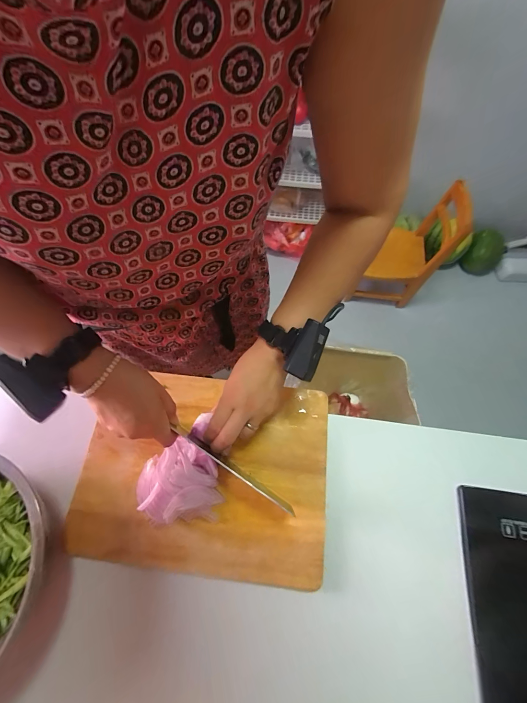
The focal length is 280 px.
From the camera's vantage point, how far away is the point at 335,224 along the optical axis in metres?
0.337

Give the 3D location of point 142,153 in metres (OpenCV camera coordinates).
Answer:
(-0.086, -0.141, 0.196)

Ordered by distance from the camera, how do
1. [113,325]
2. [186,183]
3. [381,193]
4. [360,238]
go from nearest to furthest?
[186,183]
[381,193]
[360,238]
[113,325]

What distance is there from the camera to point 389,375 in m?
0.760

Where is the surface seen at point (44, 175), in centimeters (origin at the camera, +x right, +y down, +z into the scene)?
(-14.4, -11.5, 18.0)

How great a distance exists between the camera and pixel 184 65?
0.159 metres

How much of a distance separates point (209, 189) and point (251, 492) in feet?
1.199

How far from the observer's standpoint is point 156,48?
15.0 centimetres

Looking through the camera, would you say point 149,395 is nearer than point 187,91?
No

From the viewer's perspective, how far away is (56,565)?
381 mm

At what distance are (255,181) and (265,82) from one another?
0.064m

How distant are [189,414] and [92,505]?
17.2 centimetres

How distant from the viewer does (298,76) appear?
7.27 inches

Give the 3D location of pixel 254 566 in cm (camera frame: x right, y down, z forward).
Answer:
(-1.2, 27.7, 37.2)

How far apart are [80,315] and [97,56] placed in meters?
0.279

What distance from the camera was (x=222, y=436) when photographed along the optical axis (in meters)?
0.351

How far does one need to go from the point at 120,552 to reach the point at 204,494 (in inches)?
5.17

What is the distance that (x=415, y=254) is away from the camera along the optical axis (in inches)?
53.28

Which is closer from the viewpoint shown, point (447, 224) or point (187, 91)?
point (187, 91)

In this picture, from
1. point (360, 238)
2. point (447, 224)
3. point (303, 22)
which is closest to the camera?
point (303, 22)

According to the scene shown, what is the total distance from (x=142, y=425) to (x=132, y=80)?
0.997 feet

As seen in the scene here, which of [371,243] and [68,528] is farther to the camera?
[68,528]

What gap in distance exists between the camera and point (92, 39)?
142 millimetres
